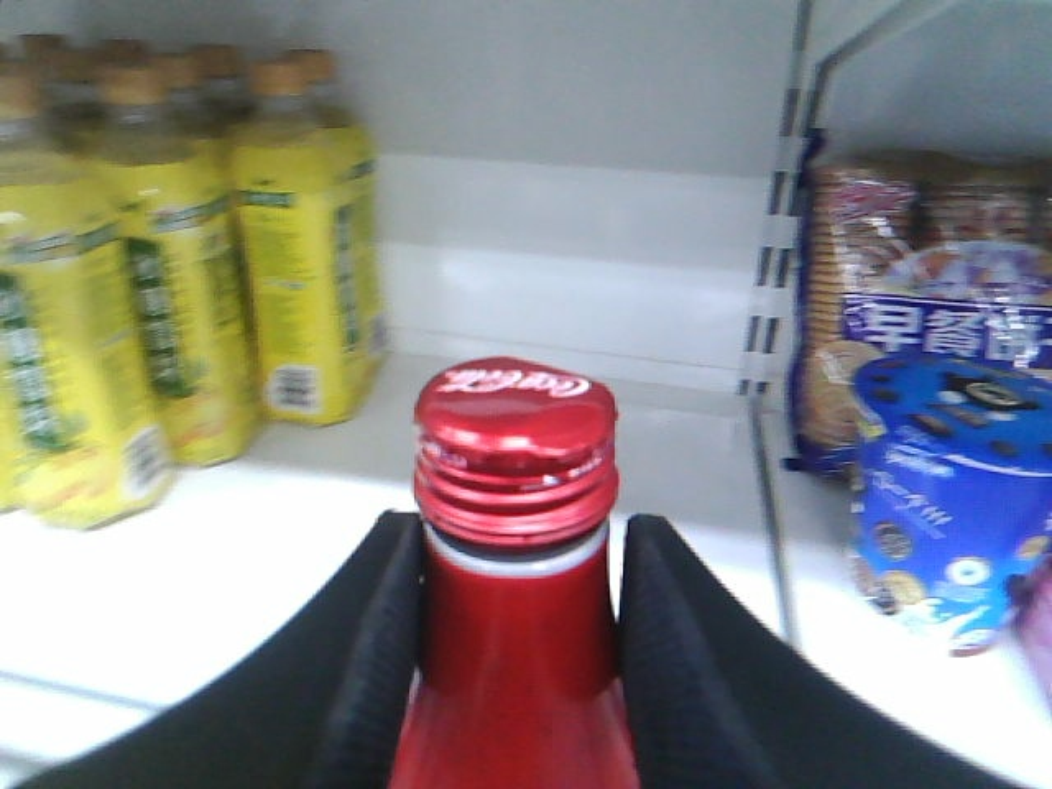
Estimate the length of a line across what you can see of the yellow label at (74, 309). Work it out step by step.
Actual size ≈ 16.4 cm
Endpoints: (61, 184), (98, 523)
Size in the image = sqrt((98 - 61)^2 + (523 - 184)^2) = 341 px
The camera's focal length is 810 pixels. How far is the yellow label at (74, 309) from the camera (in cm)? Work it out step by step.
Depth = focal length * actual size / size in the image = 810 * 16.4 / 341 = 39.0 cm
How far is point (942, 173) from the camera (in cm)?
43.3
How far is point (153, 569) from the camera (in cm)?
38.9
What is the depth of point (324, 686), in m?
0.07
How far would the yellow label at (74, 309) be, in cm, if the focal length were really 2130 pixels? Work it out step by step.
Depth = focal length * actual size / size in the image = 2130 * 16.4 / 341 = 102.4 cm
